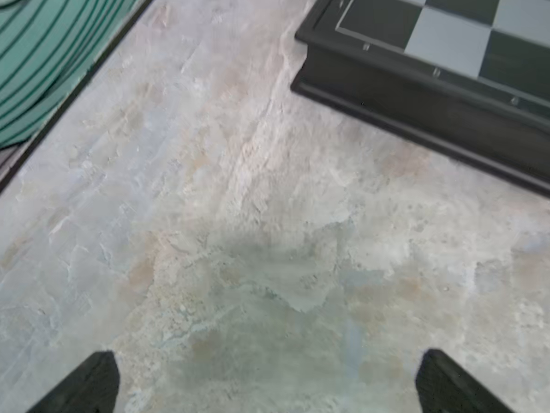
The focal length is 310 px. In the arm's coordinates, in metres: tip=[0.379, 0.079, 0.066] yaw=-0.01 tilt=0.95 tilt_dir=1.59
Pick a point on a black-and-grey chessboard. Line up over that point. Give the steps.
Black-and-grey chessboard: pixel (522, 26)
Where the gripper would land: (268, 362)
Offset right in the image ≈ 0.149 m
Offset up in the image ≈ 0.162 m
Image right, in the arm's axes = (cos(yaw), sin(yaw)) = (cos(-0.01), sin(-0.01)) = (1.000, -0.010)
Image up, in the arm's axes = (-sin(yaw), cos(yaw)) = (0.010, 1.000)
Move = offset right · image right + offset up · image up = 0.149 · (1.000, -0.010) + 0.162 · (0.010, 1.000) = (0.151, 0.161) m
Target = tip + move = (0.379, 0.079) + (0.151, 0.161) = (0.530, 0.240) m
Length of the move = √(0.151² + 0.161²) = 0.221 m
Already lined up (within 0.02 m)? 0.221 ≥ 0.02, so no
